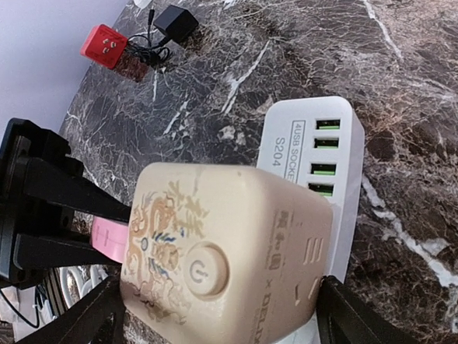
Q: Could a small leftward step, from the camera's view, help line the gripper up with the white power strip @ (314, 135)?
A: no
Q: Which half of the frame is the worse place to drop a tool that must not touch the white power strip, right or left?
A: right
Q: To approach the red cube @ (105, 44) from the side facing the beige cube plug, do I come in from the right or left, in the camera view?
A: right
Q: Consider two claims. First: the white power strip is farther from the lens than the beige cube plug. Second: the beige cube plug is farther from the lens than the white power strip. Which one is wrong, the first claim or the second claim?
A: the second claim
Q: Which way, left or right in the camera's view, would the red cube @ (105, 44) move if kicked on the side turned toward the beige cube plug?
A: left
